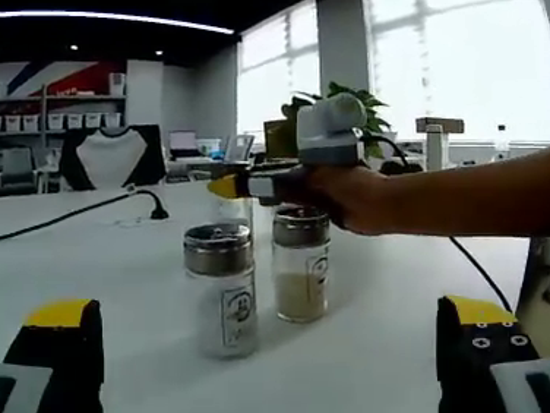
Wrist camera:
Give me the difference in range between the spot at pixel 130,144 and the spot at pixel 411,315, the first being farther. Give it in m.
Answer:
Roughly 0.94 m.
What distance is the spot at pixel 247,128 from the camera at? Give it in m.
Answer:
Somewhere near 4.20 m.
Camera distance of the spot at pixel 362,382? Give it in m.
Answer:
It's roughly 0.16 m from the lens.
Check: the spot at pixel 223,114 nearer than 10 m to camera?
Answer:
Yes.
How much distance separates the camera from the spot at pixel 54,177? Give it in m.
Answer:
Depth: 2.65 m.
